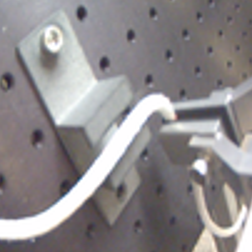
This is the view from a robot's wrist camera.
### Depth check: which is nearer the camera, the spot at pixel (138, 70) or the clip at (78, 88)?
The clip at (78, 88)

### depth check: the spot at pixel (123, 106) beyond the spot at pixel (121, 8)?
No

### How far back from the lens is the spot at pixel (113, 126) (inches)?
4.9 inches

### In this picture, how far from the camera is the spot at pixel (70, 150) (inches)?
4.8 inches

